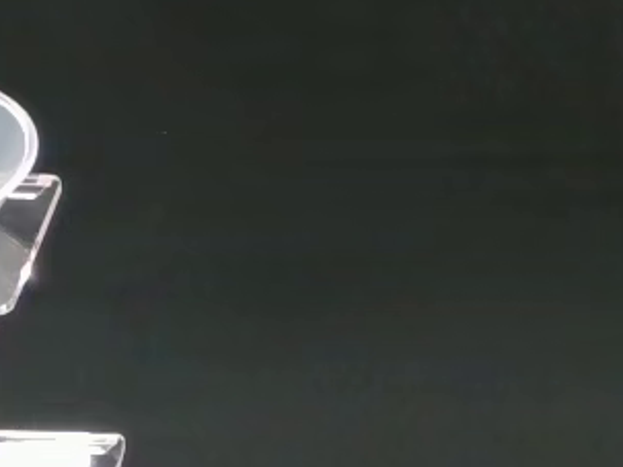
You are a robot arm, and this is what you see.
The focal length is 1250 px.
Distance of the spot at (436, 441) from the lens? 62.4 centimeters.
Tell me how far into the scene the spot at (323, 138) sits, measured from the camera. 81.3 centimeters.
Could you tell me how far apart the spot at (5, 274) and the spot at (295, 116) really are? 39.1 centimeters.
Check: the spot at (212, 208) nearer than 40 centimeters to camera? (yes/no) No.
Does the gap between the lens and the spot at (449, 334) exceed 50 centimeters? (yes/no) Yes.
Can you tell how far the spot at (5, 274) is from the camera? 46.7 centimeters.
